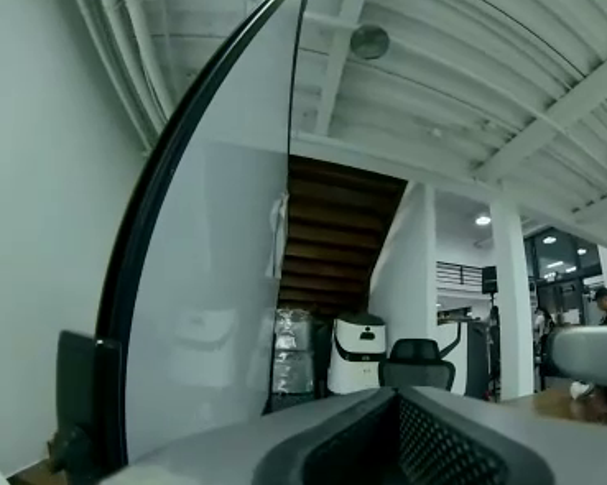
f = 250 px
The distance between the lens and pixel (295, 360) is 231 centimeters.
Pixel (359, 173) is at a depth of 241 centimeters.
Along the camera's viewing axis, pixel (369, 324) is 234 centimeters out.
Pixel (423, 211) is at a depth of 212 centimeters.
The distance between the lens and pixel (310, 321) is 246 centimeters.
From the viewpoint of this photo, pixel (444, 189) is 215 centimeters away.
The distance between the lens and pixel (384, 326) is 237 centimeters.
